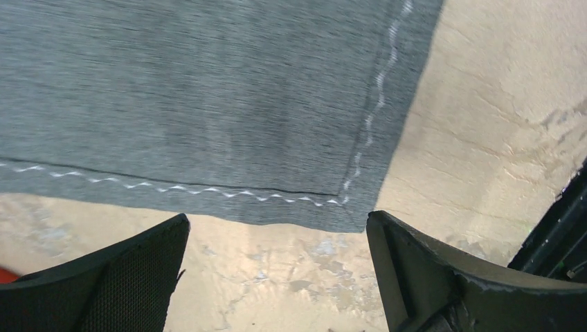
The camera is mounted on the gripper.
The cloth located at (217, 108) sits 2.8 inches from the gripper's fingertips.
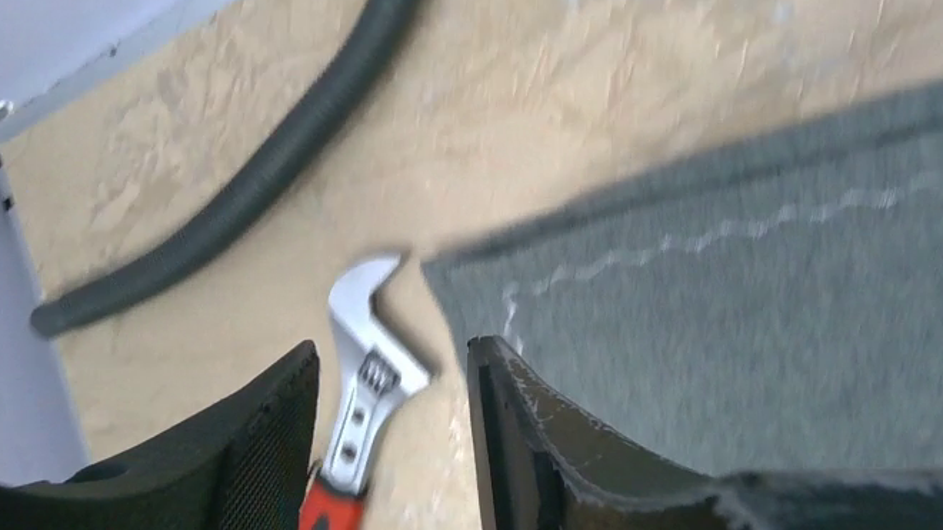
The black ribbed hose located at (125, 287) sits 10.0 inches from the gripper's fingertips.
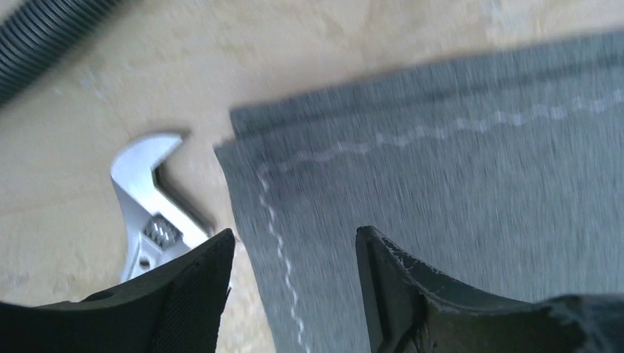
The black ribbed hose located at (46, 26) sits 5.9 inches from the gripper's fingertips.
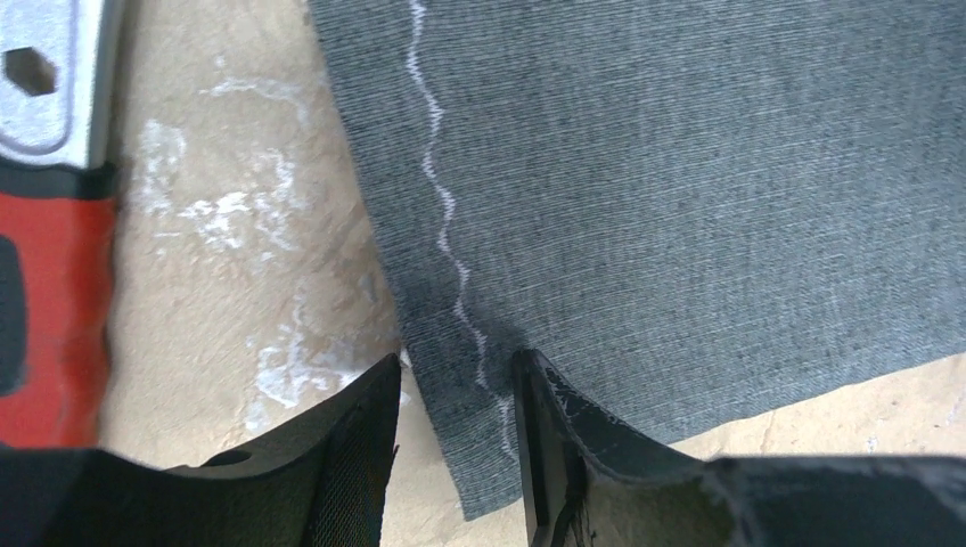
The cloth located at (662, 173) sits 3.2 inches from the gripper's fingertips.
